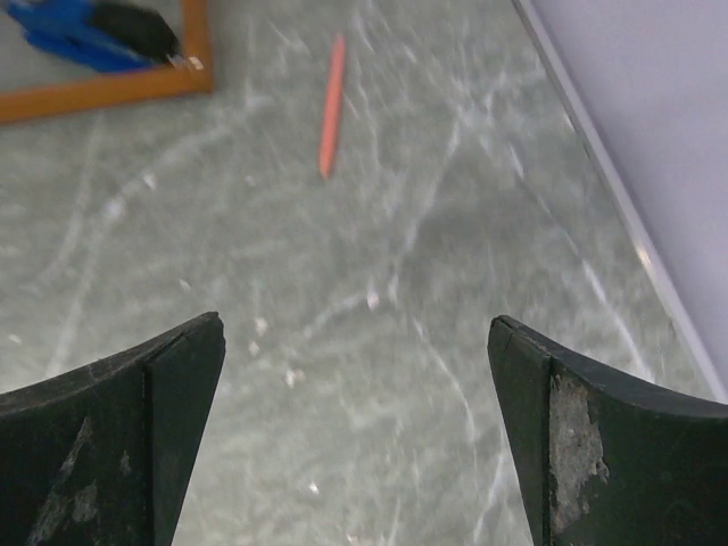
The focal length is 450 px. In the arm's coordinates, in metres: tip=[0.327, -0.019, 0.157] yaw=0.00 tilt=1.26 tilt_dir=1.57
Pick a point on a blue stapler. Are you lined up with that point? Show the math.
Blue stapler: at (90, 31)
Spot straight below the gripper: (369, 382)
Offset right in the image ≈ -0.213 m
Offset up in the image ≈ 0.251 m
Image right, in the arm's axes = (cos(yaw), sin(yaw)) = (cos(0.00), sin(0.00)) = (1.000, 0.000)
Image up, in the arm's axes = (-sin(yaw), cos(yaw)) = (0.000, 1.000)
Move = offset right × image right + offset up × image up = -0.213 × (1.000, 0.000) + 0.251 × (0.000, 1.000) = (-0.213, 0.251) m
Goal = tip + move = (0.327, -0.019) + (-0.213, 0.251) = (0.114, 0.232) m
Distance to move = √((-0.213)² + 0.251²) = 0.329 m
Lined up (within 0.02 m)? 0.329 ≥ 0.02, so no
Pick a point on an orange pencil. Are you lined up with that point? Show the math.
Orange pencil: at (331, 107)
Spot straight below the gripper: (369, 382)
Offset right in the image ≈ -0.033 m
Offset up in the image ≈ 0.217 m
Image right, in the arm's axes = (cos(yaw), sin(yaw)) = (cos(0.00), sin(0.00)) = (1.000, 0.000)
Image up, in the arm's axes = (-sin(yaw), cos(yaw)) = (0.000, 1.000)
Move = offset right × image right + offset up × image up = -0.033 × (1.000, 0.000) + 0.217 × (0.000, 1.000) = (-0.033, 0.217) m
Goal = tip + move = (0.327, -0.019) + (-0.033, 0.217) = (0.294, 0.198) m
Distance to move = √((-0.033)² + 0.217²) = 0.219 m
Lined up (within 0.02 m)? 0.219 ≥ 0.02, so no
